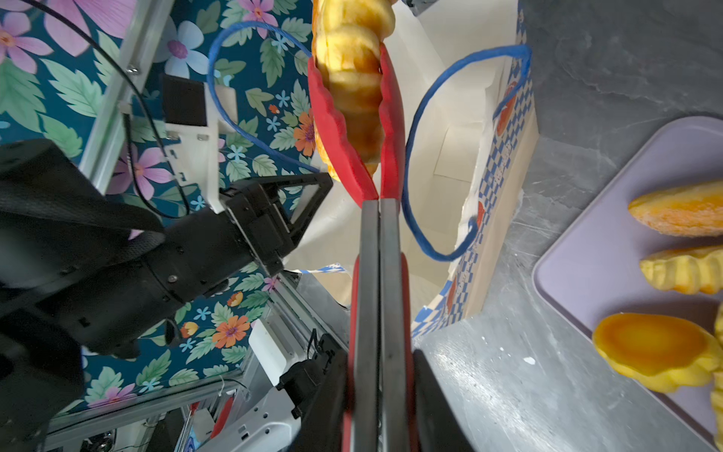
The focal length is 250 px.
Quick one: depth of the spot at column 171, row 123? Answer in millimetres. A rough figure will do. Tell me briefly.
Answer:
169 mm.
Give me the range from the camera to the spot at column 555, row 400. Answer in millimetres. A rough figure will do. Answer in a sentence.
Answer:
The depth is 330 mm.
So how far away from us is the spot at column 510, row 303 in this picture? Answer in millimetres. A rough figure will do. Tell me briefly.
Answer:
About 377 mm.
